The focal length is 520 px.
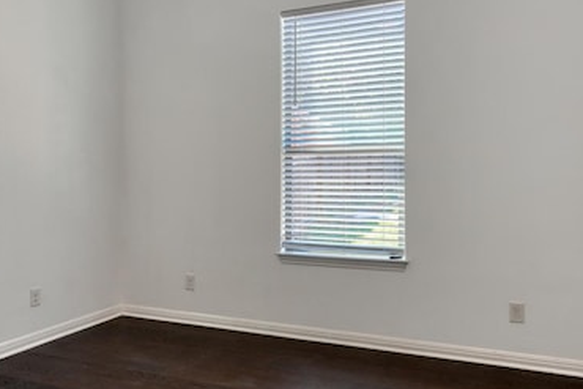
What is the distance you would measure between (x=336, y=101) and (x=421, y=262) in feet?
3.91

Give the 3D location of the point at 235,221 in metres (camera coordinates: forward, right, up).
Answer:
(3.82, -0.42, -0.20)

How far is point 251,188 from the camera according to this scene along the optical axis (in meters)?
3.76

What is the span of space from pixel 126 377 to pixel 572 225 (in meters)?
2.66

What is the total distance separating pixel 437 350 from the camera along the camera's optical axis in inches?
131

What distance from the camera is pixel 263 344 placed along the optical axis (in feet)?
11.5

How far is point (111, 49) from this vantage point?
4.05m

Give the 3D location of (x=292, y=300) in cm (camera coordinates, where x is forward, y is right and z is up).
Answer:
(368, 0, -74)

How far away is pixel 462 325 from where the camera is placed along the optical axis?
3.28 m

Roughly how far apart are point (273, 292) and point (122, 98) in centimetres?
200

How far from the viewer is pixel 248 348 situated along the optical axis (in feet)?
11.2

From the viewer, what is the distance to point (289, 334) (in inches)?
145

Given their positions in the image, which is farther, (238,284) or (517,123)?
(238,284)

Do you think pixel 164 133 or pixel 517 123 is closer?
pixel 517 123

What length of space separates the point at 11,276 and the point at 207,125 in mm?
1696

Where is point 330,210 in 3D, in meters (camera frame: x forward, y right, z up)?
(3.60, 0.26, -0.11)

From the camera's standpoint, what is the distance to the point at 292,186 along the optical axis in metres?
3.69

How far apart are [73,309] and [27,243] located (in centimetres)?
67

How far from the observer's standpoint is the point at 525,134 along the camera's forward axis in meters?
3.10

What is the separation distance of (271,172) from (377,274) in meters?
1.01

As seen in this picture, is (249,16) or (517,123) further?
(249,16)
